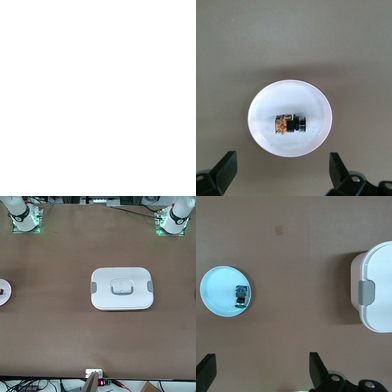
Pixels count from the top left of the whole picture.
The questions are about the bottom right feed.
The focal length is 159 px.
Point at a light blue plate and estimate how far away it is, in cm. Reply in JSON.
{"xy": [217, 294], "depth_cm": 58.5}
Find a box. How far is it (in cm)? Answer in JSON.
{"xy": [387, 286], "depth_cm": 39.2}
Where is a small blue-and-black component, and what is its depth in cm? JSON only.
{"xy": [241, 295], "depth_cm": 55.0}
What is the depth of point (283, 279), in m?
0.559
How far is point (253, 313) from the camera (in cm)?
59.5
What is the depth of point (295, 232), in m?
0.520
